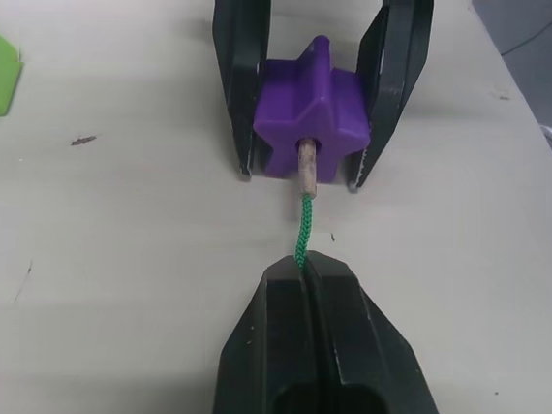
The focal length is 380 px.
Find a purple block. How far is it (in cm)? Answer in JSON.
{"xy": [313, 120], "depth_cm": 9.5}
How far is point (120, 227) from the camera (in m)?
0.101
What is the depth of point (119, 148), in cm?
11.5
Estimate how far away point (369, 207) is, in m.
0.110
